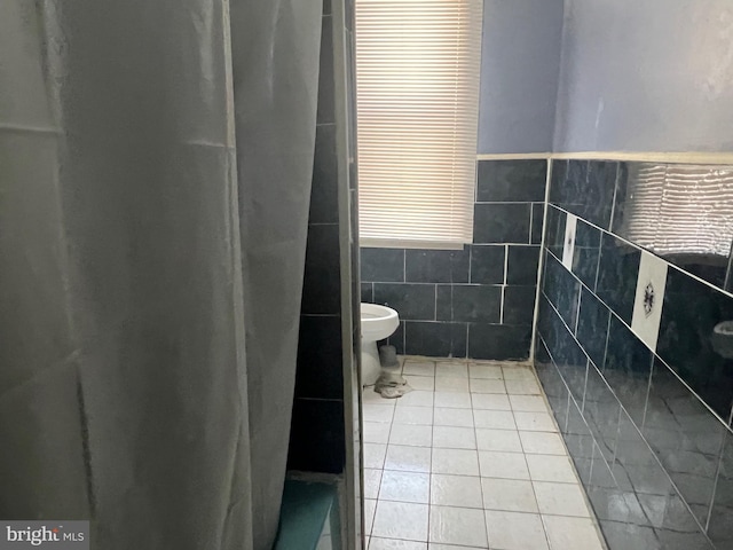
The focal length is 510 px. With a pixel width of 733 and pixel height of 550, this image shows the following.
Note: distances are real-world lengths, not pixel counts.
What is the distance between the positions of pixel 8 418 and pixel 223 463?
1.03 ft

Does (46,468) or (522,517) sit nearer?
(46,468)

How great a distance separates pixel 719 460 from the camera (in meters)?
1.03

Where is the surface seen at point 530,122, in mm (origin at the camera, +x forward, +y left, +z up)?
(2658, -853, 794)

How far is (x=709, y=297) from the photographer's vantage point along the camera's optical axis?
1.08 metres

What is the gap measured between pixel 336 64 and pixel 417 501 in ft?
5.03

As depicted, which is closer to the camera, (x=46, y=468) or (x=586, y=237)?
(x=46, y=468)

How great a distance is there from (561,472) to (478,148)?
5.37 ft

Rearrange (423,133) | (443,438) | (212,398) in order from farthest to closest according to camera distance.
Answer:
(423,133) → (443,438) → (212,398)

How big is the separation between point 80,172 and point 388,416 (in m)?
2.17

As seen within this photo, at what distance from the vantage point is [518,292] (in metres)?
2.87

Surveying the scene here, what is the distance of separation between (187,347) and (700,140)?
1164 mm

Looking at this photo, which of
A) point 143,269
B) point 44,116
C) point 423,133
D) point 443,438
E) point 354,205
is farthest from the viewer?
point 423,133

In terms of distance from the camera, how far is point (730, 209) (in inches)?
40.0

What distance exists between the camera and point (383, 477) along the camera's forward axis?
79.4 inches

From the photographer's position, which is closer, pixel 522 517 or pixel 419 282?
pixel 522 517

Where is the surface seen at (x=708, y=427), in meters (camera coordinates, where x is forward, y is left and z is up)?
(1.07, -0.72, -0.32)

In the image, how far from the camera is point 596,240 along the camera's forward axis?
1.84m

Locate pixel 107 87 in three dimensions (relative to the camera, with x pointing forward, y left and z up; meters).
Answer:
(0.49, 0.25, 0.18)

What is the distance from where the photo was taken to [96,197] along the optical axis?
49cm

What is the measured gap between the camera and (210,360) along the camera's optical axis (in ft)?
2.10

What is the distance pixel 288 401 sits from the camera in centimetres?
104

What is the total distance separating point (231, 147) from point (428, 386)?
2294 millimetres
